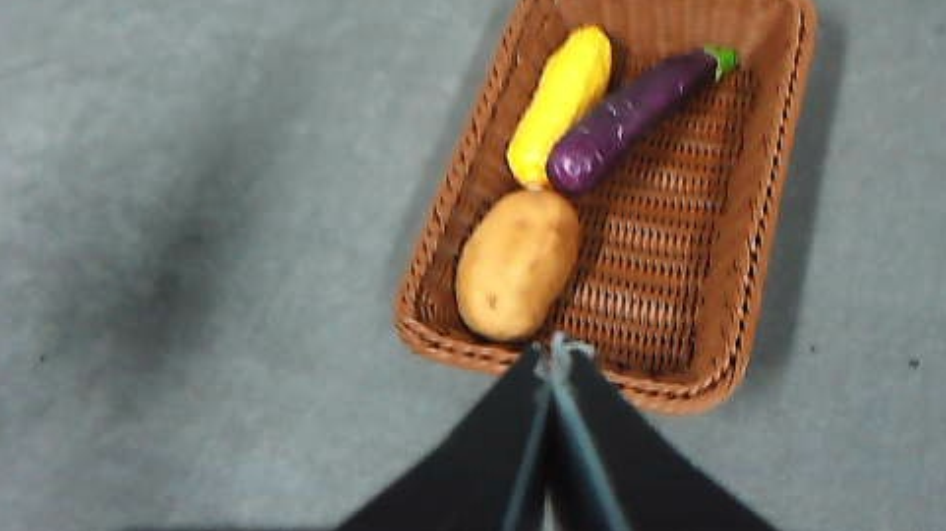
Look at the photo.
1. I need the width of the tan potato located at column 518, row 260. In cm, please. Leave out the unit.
5.8
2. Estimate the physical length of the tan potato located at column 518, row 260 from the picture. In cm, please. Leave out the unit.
8.5
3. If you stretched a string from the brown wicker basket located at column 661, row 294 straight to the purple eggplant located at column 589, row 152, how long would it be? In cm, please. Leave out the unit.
9.3
